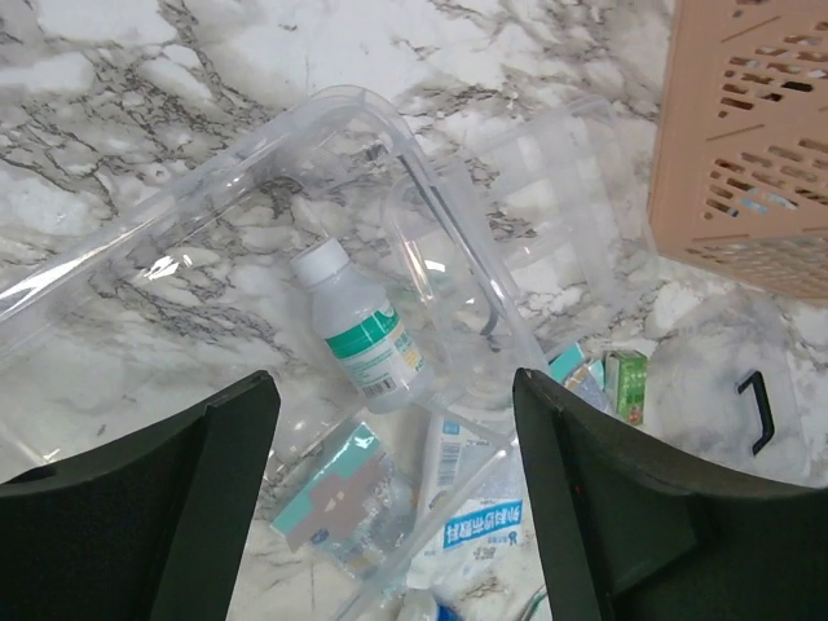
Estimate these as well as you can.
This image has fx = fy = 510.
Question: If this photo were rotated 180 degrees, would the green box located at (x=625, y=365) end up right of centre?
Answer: no

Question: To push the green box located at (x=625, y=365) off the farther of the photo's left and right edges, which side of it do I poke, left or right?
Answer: right

